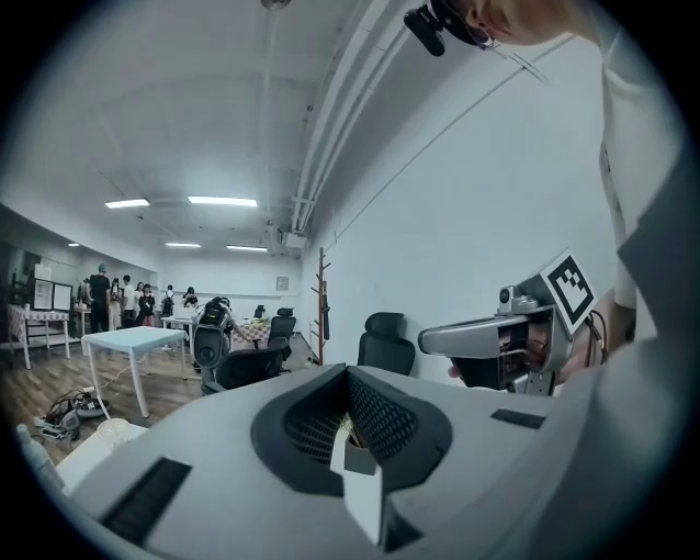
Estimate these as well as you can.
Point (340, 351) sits 6.7 feet from the camera.
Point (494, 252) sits 1.7 feet from the camera.
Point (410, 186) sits 3.2 feet from the camera.
